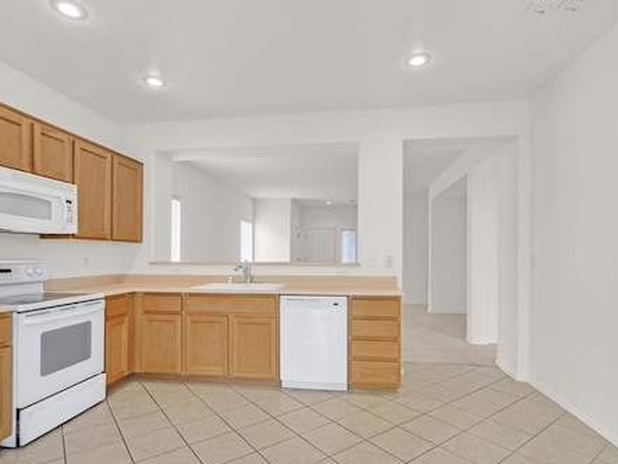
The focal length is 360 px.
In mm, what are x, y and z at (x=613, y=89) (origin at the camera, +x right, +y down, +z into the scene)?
(1914, -884, 2397)

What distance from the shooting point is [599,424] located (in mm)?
2398

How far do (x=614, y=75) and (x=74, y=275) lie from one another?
14.4ft

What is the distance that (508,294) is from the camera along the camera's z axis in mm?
3649

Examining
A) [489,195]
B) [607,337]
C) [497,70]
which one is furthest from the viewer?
[489,195]

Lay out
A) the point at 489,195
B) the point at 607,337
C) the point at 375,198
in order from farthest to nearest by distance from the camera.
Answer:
1. the point at 489,195
2. the point at 375,198
3. the point at 607,337

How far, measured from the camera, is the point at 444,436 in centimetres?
230

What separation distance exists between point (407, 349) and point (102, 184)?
384 centimetres

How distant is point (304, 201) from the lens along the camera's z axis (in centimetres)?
1002

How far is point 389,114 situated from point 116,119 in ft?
9.22

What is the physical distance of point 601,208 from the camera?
2458 mm

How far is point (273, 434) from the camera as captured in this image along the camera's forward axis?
231 centimetres

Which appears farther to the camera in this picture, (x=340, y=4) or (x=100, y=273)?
(x=100, y=273)

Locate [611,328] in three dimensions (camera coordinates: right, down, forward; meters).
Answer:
(1.93, 0.62, 2.33)

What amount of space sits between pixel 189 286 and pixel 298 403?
1717mm

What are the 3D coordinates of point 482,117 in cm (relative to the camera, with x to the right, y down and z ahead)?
(162, -105, 352)

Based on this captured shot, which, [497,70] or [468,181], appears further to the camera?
[468,181]

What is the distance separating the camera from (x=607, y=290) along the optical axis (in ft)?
7.80

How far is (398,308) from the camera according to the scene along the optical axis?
3.01 meters

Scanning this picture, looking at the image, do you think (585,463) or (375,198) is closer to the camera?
(585,463)

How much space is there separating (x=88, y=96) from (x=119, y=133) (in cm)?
67

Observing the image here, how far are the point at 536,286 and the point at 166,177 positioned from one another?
12.9 ft

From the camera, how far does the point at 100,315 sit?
285 centimetres
